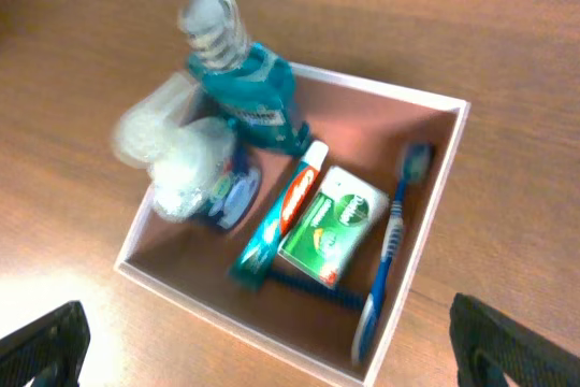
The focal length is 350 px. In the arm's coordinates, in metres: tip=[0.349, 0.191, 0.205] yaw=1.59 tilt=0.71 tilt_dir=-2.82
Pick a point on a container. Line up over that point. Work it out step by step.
Container: at (368, 116)
Where the gripper would land: (320, 293)
Offset right in the image ≈ 0.049 m
Offset up in the image ≈ 0.140 m
Image right, in the arm's axes = (cos(yaw), sin(yaw)) = (cos(1.59), sin(1.59)) = (-0.019, 1.000)
Image up, in the arm's axes = (-sin(yaw), cos(yaw)) = (-1.000, -0.019)
Move = offset right × image right + offset up × image up = 0.049 × (-0.019, 1.000) + 0.140 × (-1.000, -0.019) = (-0.141, 0.046) m
Goal = tip + move = (0.349, 0.191) + (-0.141, 0.046) = (0.208, 0.237) m
Distance to move = √((-0.141)² + 0.046²) = 0.148 m
Lined up before the move (within 0.02 m)? 0.148 ≥ 0.02, so no
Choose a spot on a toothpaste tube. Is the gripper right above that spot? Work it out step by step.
Toothpaste tube: at (251, 264)
Where the gripper would land: (320, 293)
Offset right in the image ≈ -0.057 m
Offset up in the image ≈ 0.023 m
Image right, in the arm's axes = (cos(yaw), sin(yaw)) = (cos(1.59), sin(1.59)) = (-0.019, 1.000)
Image up, in the arm's axes = (-sin(yaw), cos(yaw)) = (-1.000, -0.019)
Move = offset right × image right + offset up × image up = -0.057 × (-0.019, 1.000) + 0.023 × (-1.000, -0.019) = (-0.022, -0.057) m
Goal = tip + move = (0.349, 0.191) + (-0.022, -0.057) = (0.327, 0.134) m
Distance to move = √((-0.022)² + (-0.057)²) = 0.061 m
Lined up (within 0.02 m)? 0.061 ≥ 0.02, so no
